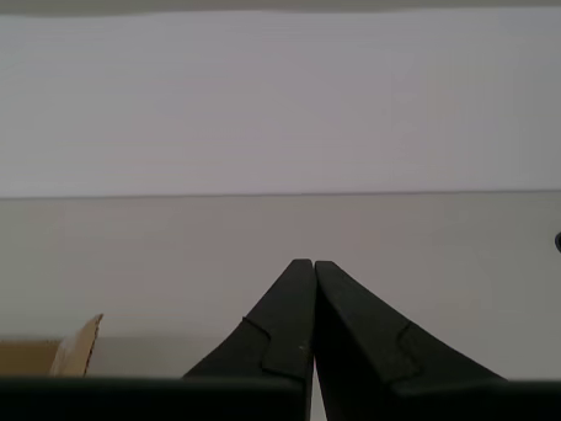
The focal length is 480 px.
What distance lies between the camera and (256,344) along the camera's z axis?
0.222 ft

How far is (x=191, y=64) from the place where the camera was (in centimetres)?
52.4

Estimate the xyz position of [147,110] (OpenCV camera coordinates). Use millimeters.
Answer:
(-157, -118, 559)

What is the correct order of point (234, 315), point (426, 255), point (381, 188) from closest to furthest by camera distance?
1. point (234, 315)
2. point (426, 255)
3. point (381, 188)

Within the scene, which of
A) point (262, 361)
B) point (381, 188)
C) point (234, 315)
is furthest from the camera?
point (381, 188)

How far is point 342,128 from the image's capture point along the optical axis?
23.19 inches

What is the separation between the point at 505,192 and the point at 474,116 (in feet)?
0.461

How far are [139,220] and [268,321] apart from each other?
0.571 meters

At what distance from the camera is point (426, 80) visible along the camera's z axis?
54.9 cm

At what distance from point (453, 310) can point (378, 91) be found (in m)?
0.258

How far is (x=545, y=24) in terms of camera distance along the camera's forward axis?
50.8 cm

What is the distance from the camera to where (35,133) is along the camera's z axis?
573 millimetres

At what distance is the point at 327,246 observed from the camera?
58.9 cm

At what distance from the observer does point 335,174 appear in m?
0.636

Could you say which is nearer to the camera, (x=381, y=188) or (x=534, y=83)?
(x=534, y=83)

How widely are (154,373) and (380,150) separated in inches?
14.66

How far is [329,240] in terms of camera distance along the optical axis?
59.6 centimetres

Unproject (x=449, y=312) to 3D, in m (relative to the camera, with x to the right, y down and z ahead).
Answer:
(0.181, 0.109, 0.521)

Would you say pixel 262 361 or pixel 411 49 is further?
pixel 411 49

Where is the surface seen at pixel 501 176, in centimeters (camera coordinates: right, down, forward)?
(29.5, -4.5, 64.4)

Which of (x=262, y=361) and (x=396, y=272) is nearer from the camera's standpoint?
(x=262, y=361)

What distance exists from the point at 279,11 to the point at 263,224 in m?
0.257

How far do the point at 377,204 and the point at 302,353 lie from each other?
59.6 centimetres
